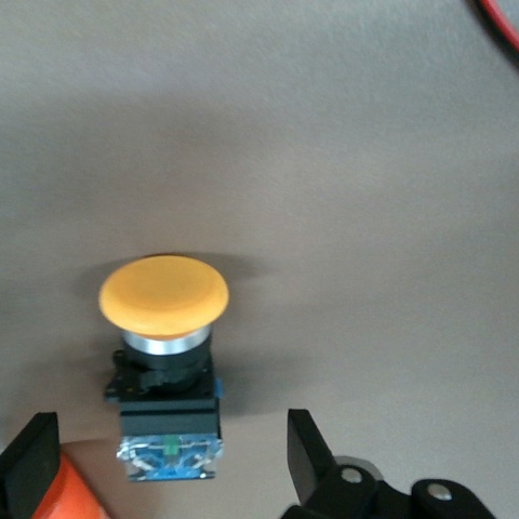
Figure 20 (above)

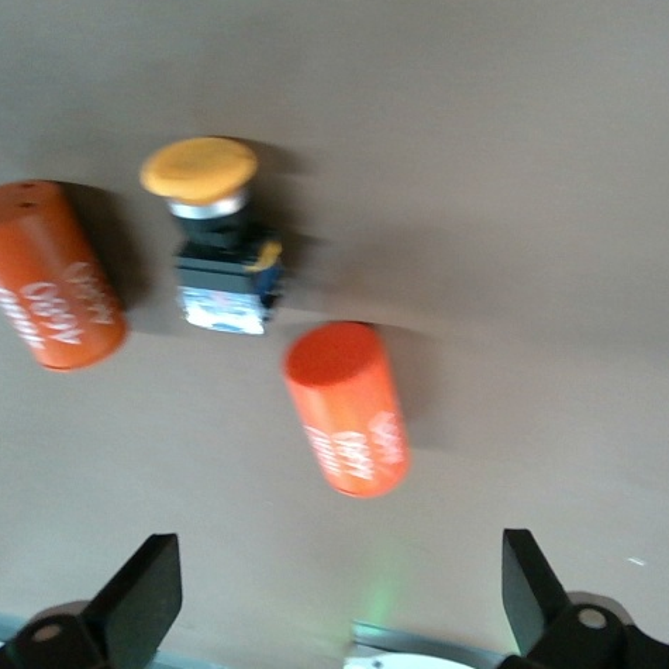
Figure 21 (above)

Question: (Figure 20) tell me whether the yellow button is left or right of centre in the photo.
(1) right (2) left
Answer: (2)

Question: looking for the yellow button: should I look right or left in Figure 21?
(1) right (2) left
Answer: (2)

